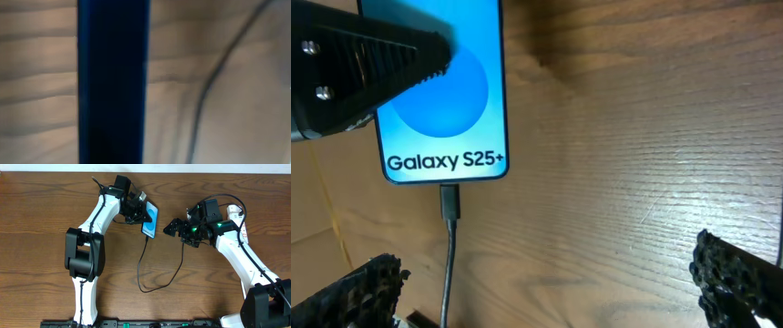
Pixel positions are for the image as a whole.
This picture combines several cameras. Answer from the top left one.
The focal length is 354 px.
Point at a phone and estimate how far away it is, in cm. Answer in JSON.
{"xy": [113, 79], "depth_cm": 5.5}
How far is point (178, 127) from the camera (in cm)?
26.9
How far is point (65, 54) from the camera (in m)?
0.173
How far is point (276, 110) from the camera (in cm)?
41.1
